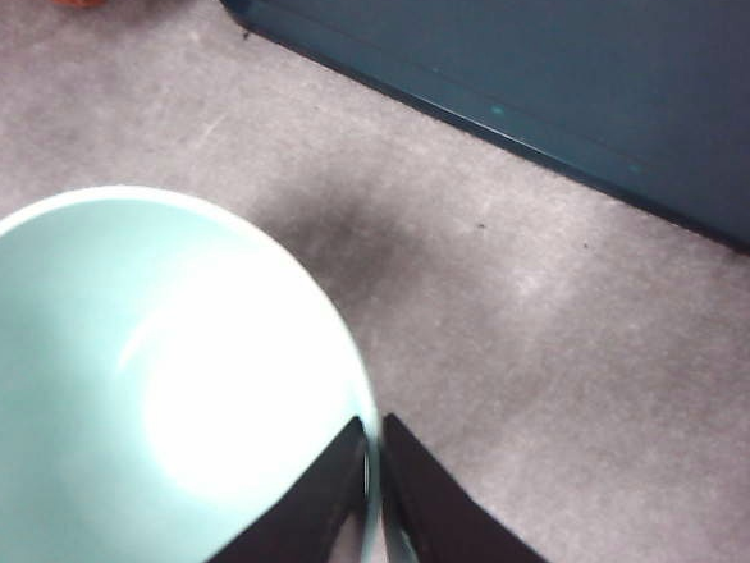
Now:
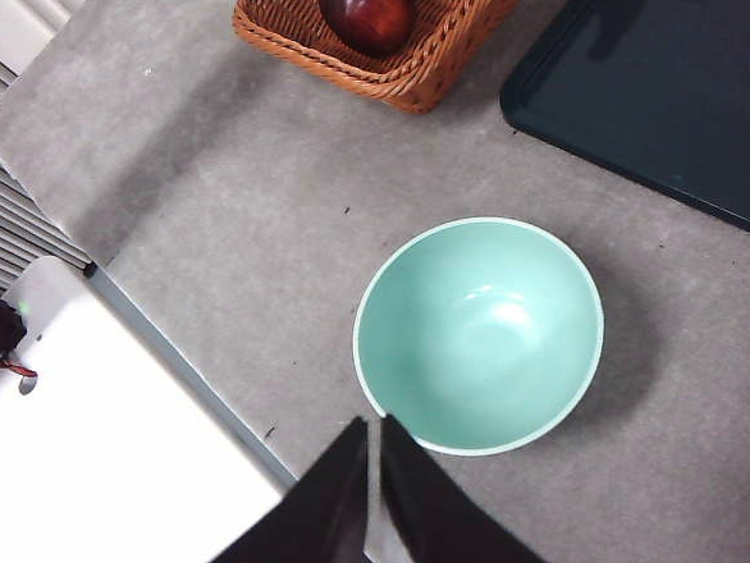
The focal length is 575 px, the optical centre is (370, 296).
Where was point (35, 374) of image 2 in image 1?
out of view
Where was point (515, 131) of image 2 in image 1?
[245, 33]
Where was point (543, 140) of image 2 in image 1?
[291, 49]
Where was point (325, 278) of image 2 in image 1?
out of view
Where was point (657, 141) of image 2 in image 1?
[462, 47]
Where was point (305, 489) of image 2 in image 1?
on the gripper
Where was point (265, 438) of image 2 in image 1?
out of view
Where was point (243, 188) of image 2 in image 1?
out of view
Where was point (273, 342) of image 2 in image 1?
out of view
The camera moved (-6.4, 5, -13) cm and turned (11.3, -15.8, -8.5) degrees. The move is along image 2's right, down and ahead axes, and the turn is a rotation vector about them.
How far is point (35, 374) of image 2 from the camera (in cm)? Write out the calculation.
Match in image 1: out of view, so can't triangulate
Depth ≈ 45.7 cm
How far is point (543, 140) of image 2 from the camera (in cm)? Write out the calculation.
Match in image 1: (291, 49)
Lens distortion: small
Without the rotation = (291, 49) rotated by (-11.3, 15.8, 8.5) degrees = (478, 176)
Shift in x = 478 - 543 = -65 px
Pixels from centre = 478 - 370 = 108 px
Depth = (focal length × move right - pixels from centre × move ahead) / shift = (575 × (-6.4) - 108 × (-13)) / (-65) = (-3680 - (-1404)) / (-65) = -2276 / (-65) = 35.0 cm
